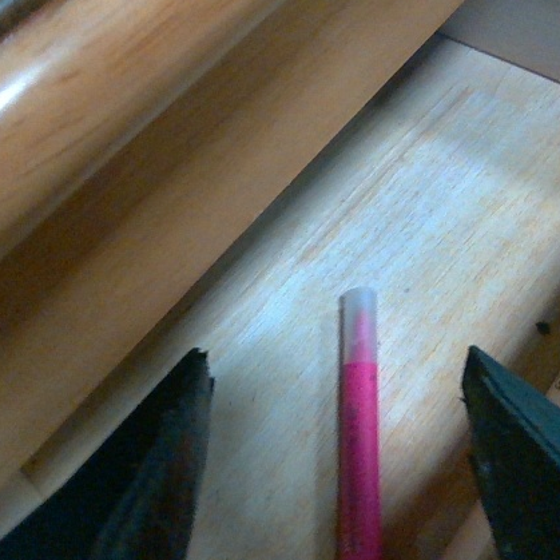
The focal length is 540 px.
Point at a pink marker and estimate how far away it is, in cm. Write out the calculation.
Position in the image: (358, 447)
Opposite edges: (338, 433), (378, 433)
Size in the image = 378 − 338 = 40 px
Actual size ≈ 1.7 cm
Depth = focal length × actual size / size in the image = 540 × 1.7 / 40 = 22.9 cm
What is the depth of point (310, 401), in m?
0.24
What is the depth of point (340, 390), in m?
0.24
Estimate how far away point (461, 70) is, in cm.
30.7
